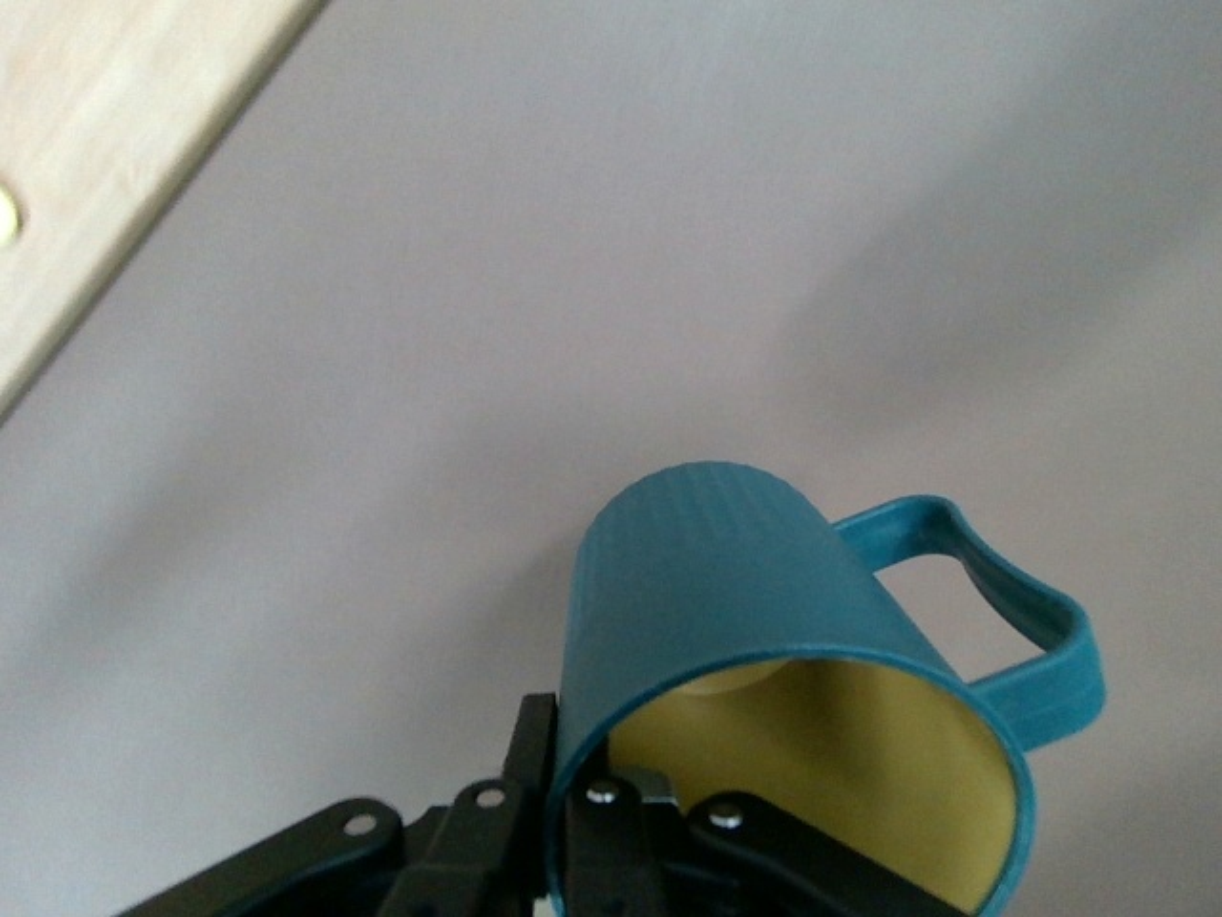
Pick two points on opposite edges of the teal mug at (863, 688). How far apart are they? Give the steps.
Real size ≈ 11.8 cm
Edge pixels: (562, 687), (1103, 689)
Size in the image = sqrt((1103 - 562)^2 + (689 - 687)^2) = 541 px
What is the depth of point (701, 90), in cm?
30.1
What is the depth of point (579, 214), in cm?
31.8
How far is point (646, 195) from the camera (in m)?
0.315
